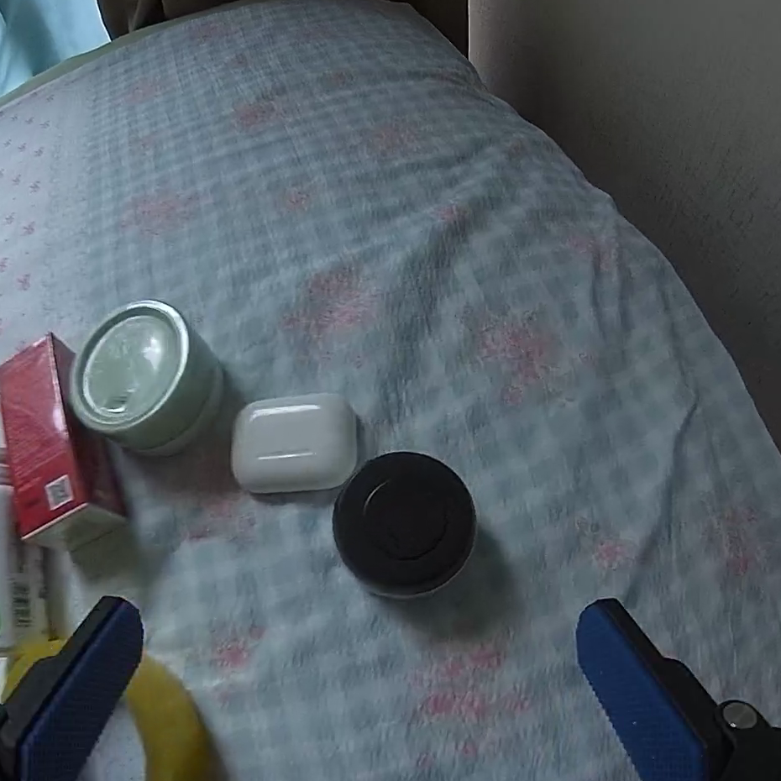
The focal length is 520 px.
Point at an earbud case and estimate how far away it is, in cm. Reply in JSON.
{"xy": [292, 443], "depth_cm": 22.5}
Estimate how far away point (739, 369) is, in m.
0.361
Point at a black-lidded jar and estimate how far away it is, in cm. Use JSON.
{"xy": [402, 524], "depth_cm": 18.3}
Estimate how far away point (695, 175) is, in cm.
32.9
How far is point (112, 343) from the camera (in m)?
0.226
